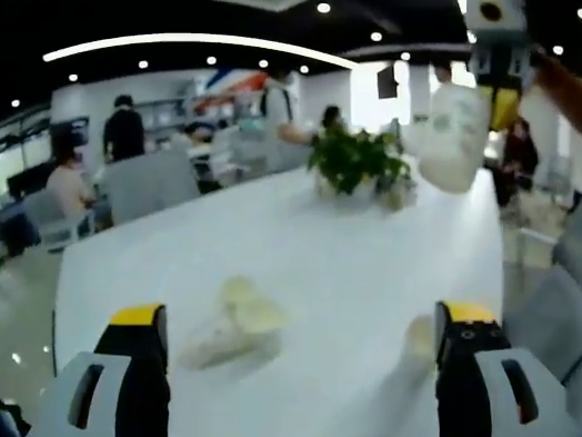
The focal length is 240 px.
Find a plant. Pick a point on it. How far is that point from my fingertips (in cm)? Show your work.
Where the fingertips would meet: pixel (289, 297), depth ≈ 12.4 cm
Plant: pixel (349, 159), depth ≈ 75.7 cm
Ahead = object depth - fingertip depth = 75.7 - 12.4 = 63.3 cm
Right of the fingertips ≈ 18.4 cm
Down from the fingertips ≈ -20.3 cm
Total distance = √(ahead² + right² + down²) = √(63.3² + 18.4² + (-20.3)²) = 69.0 cm
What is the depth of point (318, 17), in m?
3.03
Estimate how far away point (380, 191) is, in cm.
91.8
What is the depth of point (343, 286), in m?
0.47
